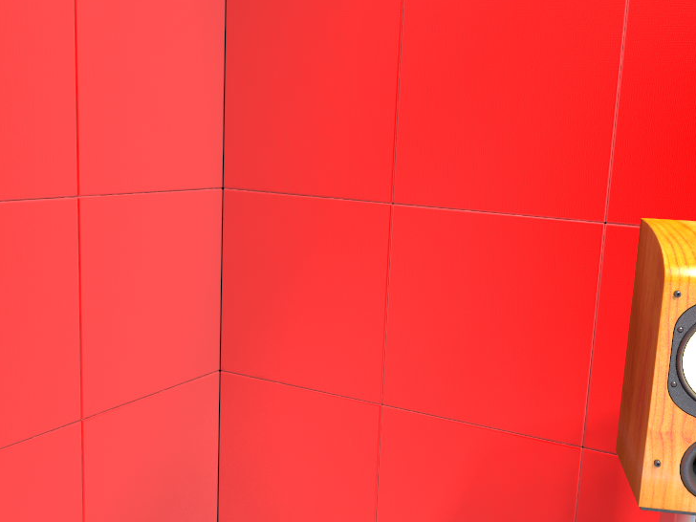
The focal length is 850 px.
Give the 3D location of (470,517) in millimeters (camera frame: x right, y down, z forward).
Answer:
(294, 615, 2006)

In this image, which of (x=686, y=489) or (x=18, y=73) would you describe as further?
(x=18, y=73)

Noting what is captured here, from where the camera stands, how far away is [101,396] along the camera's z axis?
1.95 m

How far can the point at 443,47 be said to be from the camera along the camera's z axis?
6.27ft

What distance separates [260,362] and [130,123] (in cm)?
71

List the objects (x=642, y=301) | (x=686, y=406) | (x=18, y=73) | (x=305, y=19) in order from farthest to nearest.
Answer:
1. (x=305, y=19)
2. (x=18, y=73)
3. (x=642, y=301)
4. (x=686, y=406)

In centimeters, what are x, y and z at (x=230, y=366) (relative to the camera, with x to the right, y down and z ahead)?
(-32, 29, 231)

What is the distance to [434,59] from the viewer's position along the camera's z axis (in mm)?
1925

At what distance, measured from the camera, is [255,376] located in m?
2.27

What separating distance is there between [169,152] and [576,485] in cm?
123

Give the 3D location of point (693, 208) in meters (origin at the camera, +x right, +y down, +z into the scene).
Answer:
(0.69, -0.10, 1.69)

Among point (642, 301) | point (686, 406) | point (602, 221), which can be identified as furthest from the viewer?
point (602, 221)

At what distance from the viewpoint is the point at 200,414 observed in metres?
2.28

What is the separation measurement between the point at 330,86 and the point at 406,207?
35 cm

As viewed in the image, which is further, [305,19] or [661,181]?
[305,19]

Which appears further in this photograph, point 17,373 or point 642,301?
point 17,373

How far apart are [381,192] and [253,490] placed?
915mm

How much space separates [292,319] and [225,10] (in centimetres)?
81

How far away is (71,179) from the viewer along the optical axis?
5.91ft

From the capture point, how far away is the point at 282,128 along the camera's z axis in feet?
7.04

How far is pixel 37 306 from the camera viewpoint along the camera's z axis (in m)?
1.76

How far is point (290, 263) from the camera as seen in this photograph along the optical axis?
85.8 inches

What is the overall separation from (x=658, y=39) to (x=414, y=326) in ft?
2.70
